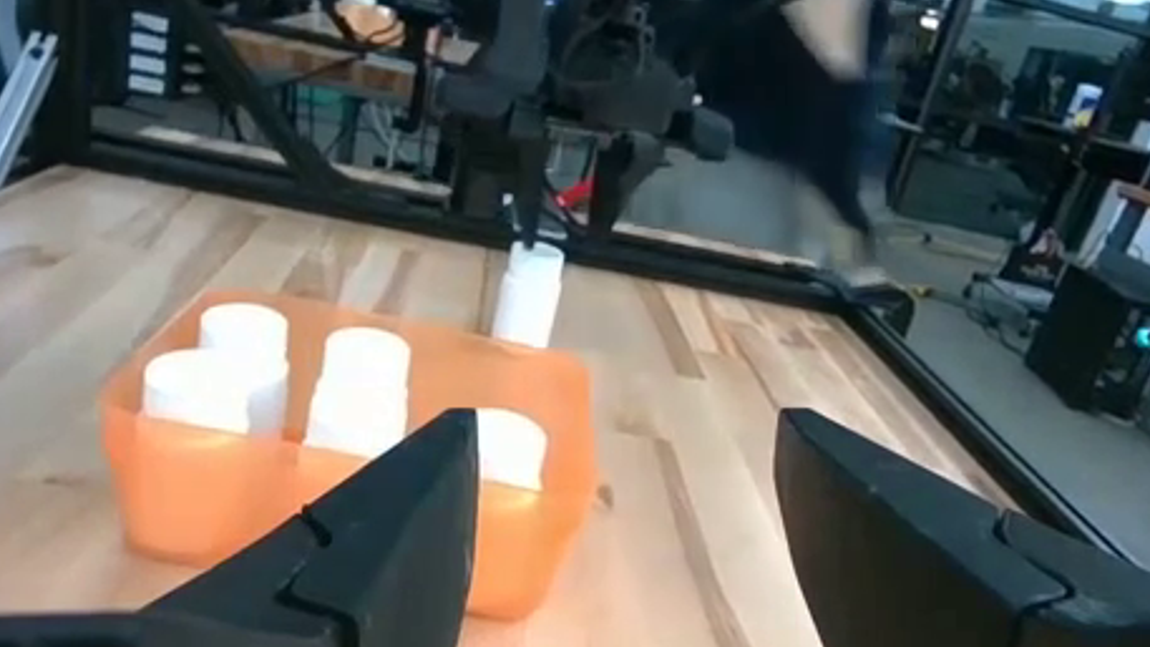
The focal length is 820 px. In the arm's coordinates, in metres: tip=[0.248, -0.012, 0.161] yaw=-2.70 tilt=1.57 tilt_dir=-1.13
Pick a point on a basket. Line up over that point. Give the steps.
Basket: pixel (222, 492)
Going straight down, the gripper lands: below the picture
Offset right in the picture: about -0.113 m
Offset up in the picture: about 0.159 m
Picture right, in the arm's axes = (cos(yaw), sin(yaw)) = (cos(-2.70), sin(-2.70)) = (-0.904, -0.427)
Picture up, in the arm's axes = (-sin(yaw), cos(yaw)) = (0.427, -0.904)
Move = offset right * picture right + offset up * picture up = -0.113 * (-0.904, -0.427) + 0.159 * (0.427, -0.904) = (0.170, -0.095) m
Goal = tip + move = (0.248, -0.012) + (0.170, -0.095) = (0.418, -0.107) m
Distance to move = sqrt(0.170^2 + (-0.095)^2) = 0.195 m
Lined up before moving (within 0.02 m)? 0.195 >= 0.02, so no
